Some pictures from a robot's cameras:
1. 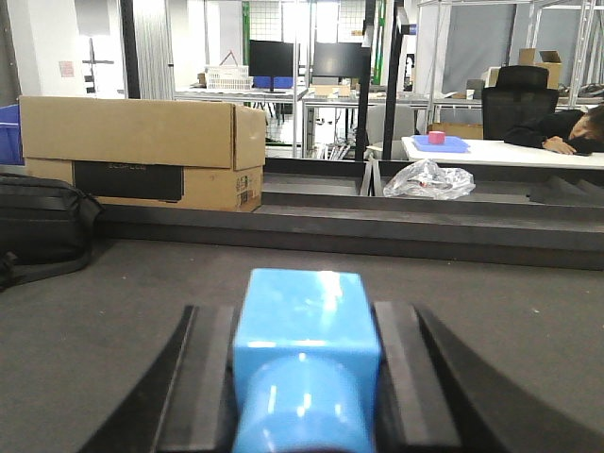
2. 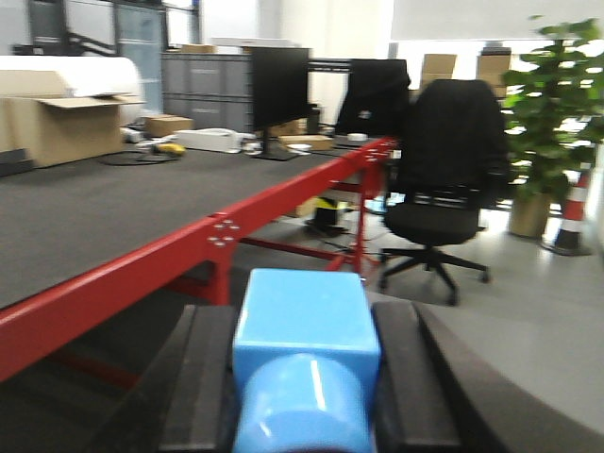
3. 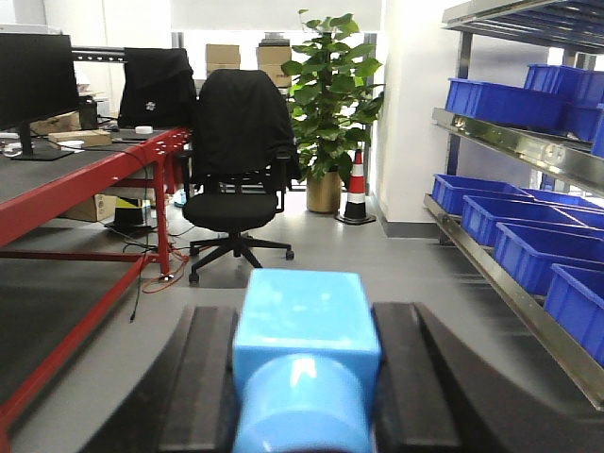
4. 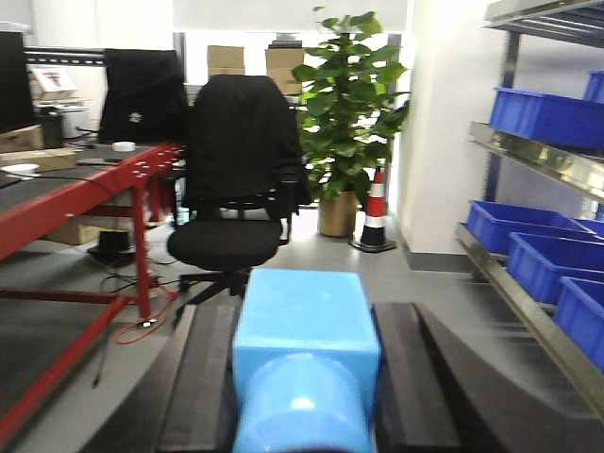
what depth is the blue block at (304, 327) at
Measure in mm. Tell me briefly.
Its depth is about 94 millimetres.
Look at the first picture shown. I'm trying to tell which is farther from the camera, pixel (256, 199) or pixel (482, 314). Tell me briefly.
Pixel (256, 199), by depth.
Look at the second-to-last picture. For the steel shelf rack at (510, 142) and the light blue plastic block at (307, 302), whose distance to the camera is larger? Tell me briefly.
The steel shelf rack lies farther out.
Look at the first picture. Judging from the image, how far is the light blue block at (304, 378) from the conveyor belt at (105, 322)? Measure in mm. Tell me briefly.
About 681 millimetres apart.
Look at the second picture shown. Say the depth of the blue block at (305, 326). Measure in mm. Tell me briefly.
Roughly 96 millimetres.
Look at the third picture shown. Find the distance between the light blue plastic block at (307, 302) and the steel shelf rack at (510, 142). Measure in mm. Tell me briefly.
Roughly 1868 millimetres.
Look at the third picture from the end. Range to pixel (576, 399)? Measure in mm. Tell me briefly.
I'd estimate 2146 millimetres.
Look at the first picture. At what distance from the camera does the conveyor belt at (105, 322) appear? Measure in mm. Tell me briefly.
The conveyor belt at (105, 322) sits about 687 millimetres away.
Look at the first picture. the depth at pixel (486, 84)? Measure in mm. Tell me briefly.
Roughly 3477 millimetres.
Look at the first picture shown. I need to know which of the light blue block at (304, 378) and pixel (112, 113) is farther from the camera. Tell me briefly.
pixel (112, 113)
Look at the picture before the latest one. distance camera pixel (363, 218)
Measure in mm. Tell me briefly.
Maybe 3411 millimetres.
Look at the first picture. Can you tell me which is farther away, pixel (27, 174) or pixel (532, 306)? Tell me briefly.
pixel (27, 174)
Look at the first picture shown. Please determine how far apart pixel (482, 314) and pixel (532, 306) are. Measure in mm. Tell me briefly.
I'd say 94 millimetres.
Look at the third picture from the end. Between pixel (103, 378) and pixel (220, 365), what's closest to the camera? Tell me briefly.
Pixel (220, 365) is closer.
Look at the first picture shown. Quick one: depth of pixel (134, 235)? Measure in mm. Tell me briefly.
It's about 985 millimetres away.
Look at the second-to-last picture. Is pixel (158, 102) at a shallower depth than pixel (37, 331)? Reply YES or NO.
NO
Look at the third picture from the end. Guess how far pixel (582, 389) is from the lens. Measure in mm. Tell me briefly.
Estimated at 2192 millimetres.
